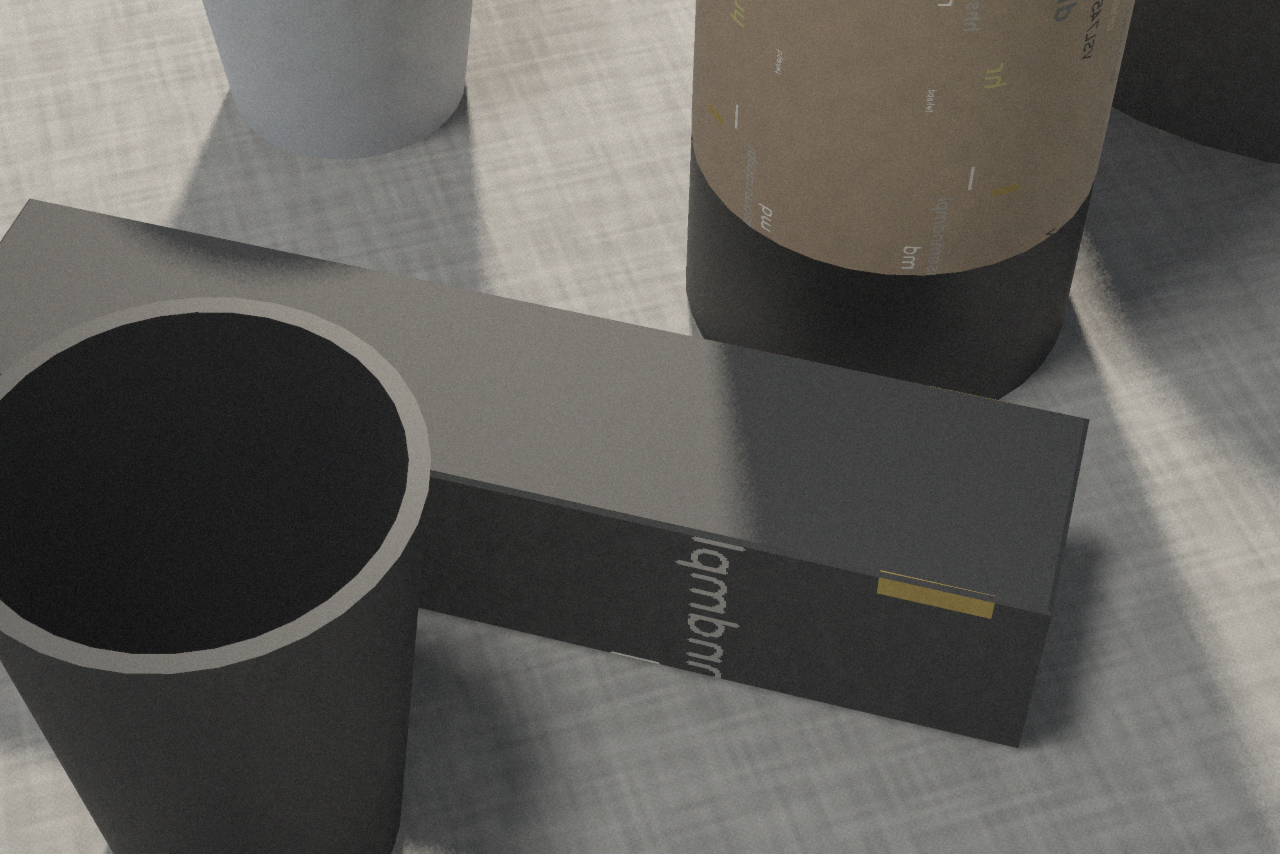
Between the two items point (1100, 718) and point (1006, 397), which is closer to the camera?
point (1100, 718)

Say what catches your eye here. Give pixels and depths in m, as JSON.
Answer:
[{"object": "box", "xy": [661, 478], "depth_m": 0.363}]

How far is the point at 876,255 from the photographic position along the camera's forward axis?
39.0cm

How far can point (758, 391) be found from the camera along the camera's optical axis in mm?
376

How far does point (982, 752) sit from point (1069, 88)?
0.112m

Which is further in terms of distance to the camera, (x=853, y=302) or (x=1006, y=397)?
(x=1006, y=397)

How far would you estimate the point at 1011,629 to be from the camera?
35.2 centimetres

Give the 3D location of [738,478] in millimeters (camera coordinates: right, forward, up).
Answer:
(16, 363, -8)

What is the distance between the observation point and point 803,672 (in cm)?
37.5

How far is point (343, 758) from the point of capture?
1.033 ft

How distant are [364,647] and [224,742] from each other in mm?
22

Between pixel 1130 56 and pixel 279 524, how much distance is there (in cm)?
22.3

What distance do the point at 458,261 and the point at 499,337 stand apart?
7.1cm

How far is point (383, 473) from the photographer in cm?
32.1

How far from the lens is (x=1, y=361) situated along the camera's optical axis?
0.378 m

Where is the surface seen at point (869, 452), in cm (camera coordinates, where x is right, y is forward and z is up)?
(3.8, 36.7, -0.4)

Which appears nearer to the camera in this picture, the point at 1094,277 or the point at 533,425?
the point at 533,425

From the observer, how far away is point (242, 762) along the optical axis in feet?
0.987
